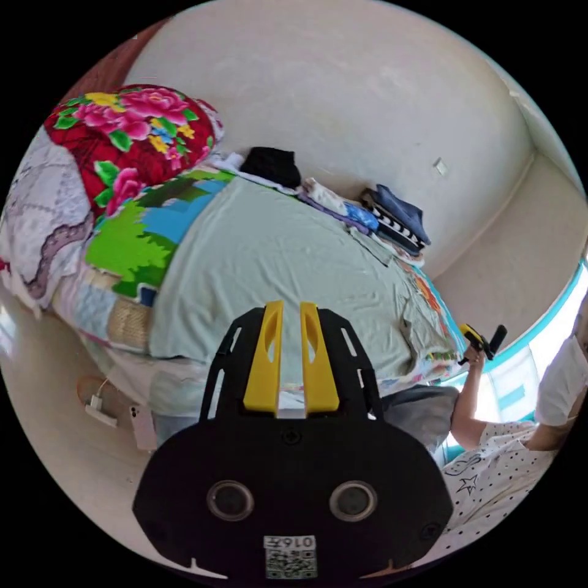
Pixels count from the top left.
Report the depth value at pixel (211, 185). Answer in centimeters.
47.8 cm

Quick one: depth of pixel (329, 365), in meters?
0.076 m

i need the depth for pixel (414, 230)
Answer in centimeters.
88.0 cm

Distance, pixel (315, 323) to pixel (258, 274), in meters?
0.257 m

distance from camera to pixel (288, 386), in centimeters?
29.6 cm

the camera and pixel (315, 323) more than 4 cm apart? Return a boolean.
true

